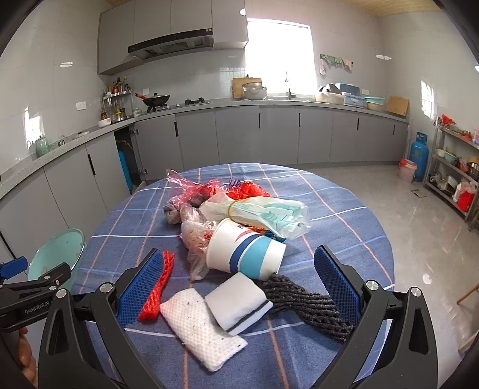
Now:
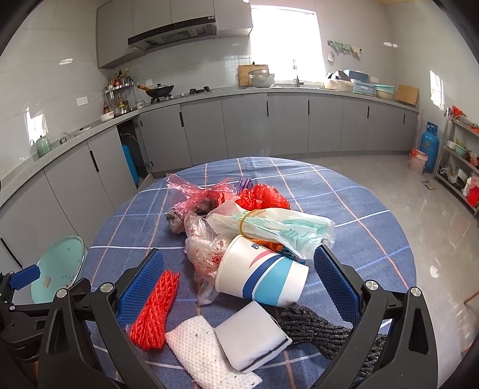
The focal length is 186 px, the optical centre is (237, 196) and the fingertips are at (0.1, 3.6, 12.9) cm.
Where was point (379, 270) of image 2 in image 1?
[355, 255]
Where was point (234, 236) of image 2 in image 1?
[222, 219]
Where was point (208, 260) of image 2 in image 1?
[201, 237]
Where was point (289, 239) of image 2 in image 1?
[269, 222]
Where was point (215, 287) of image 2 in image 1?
[206, 262]
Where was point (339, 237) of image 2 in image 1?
[318, 227]
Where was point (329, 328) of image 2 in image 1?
[306, 294]
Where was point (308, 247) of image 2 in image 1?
[286, 228]
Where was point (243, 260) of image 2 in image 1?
[230, 235]
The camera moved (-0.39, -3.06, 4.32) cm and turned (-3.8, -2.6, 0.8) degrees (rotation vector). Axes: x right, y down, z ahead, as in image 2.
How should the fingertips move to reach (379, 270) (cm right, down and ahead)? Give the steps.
Same point in image 1: (355, 255)
Lens distortion: too large to triangulate
Estimated depth ≈ 18.1 cm
Right of the camera ≈ 19.3 cm
Down from the camera ≈ 10.1 cm
From the fingertips = (right, down, depth) - fingertips = (19.3, 10.1, 18.1) - (0.1, 3.6, 12.9) = (19.2, 6.5, 5.2) cm
Would closing now pinch that exact spot? no
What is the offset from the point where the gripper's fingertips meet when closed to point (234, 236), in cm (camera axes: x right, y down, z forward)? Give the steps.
Same point in image 1: (222, 219)
Lens distortion: small
With the camera's turn undone = (222, 219) rotated by (3.8, 2.6, -0.8) degrees = (231, 207)
Disparity in y = 207 - 236 = -29 px
Pixels from centre = 207 - 196 = 11 px
Depth = (focal length · move down - pixels from centre · move ahead) / disparity = (186 · (-3.06) - 11 · 4.32) / (-29) = (-569.16 - 47.52) / (-29) = -616.68 / (-29) = 21.3 cm
Right of the camera = (x - centre x) · depth / focal length = (234 - 237) · 21.3 / 186 = -0.3 cm
Down from the camera = (y - centre y) · depth / focal length = (236 - 196) · 21.3 / 186 = 4.6 cm
From the fingertips = (right, down, depth) - fingertips = (-0.3, 4.6, 21.3) - (0.1, 3.6, 12.9) = (-0.4, 1.0, 8.4) cm
Would closing now pinch that exact spot? no
